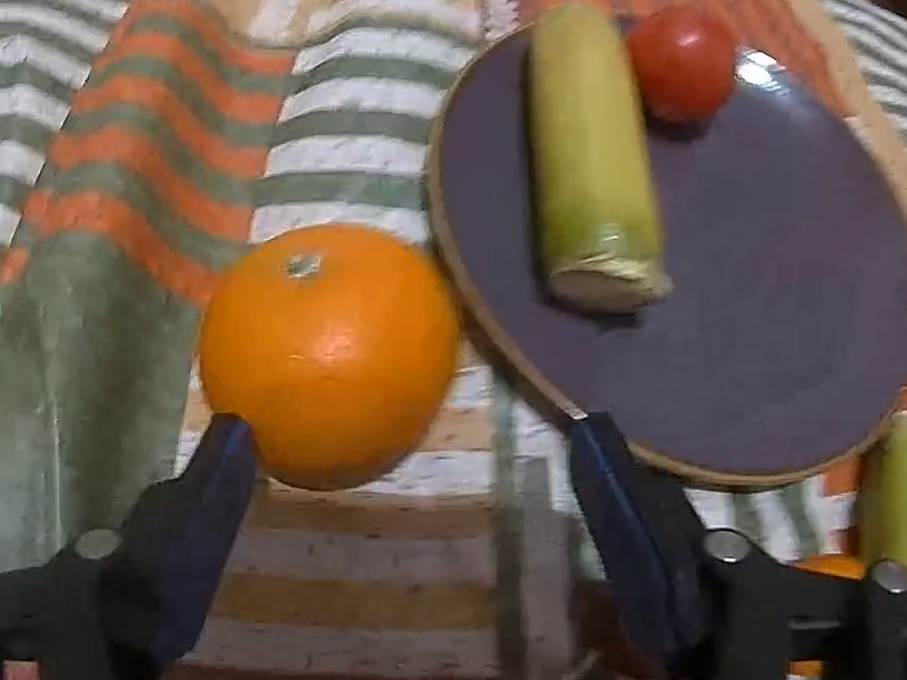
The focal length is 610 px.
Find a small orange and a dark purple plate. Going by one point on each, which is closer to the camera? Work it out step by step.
Small orange: at (327, 333), depth ≈ 11.9 cm
Dark purple plate: at (778, 356), depth ≈ 17.2 cm
Compare the depths: 11.9 < 17.2
Closer to the camera: small orange
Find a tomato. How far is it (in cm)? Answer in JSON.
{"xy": [680, 48], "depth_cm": 19.3}
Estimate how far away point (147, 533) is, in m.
0.076
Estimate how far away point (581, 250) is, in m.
0.153
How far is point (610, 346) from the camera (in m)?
0.167
